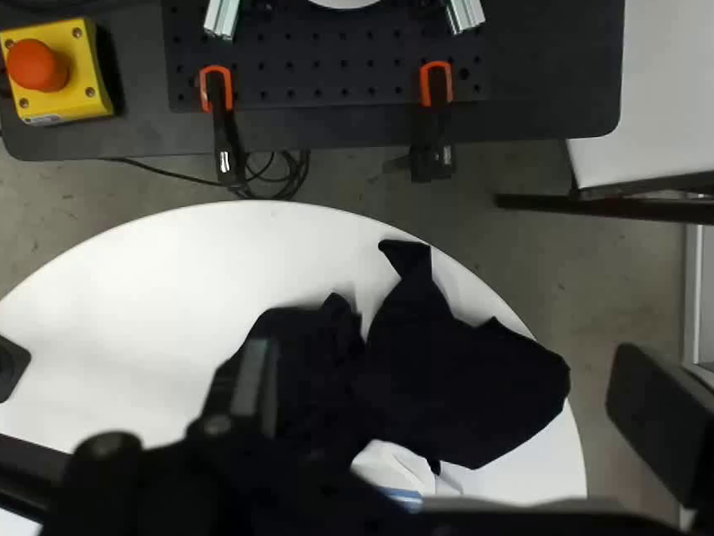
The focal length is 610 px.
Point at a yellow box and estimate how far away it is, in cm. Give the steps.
Location: (78, 85)
Edge pixels: (7, 82), (99, 65)
Apparent size = √((99 − 7)² + (82 − 65)²) = 94 px
Actual size ≈ 7.7 cm
Depth = focal length × actual size / apparent size = 610 × 7.7 / 94 = 50.0 cm
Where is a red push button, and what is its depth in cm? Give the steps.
Location: (36, 64)
Edge pixels: (33, 90), (43, 42)
Apparent size = √((43 − 33)² + (90 − 42)²) = 49 px
Actual size ≈ 4.0 cm
Depth = focal length × actual size / apparent size = 610 × 4.0 / 49 = 49.8 cm
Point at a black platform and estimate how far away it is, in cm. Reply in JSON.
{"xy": [332, 126], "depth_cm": 59.5}
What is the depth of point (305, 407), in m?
0.78
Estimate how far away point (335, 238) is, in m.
0.76
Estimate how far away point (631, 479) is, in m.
1.59
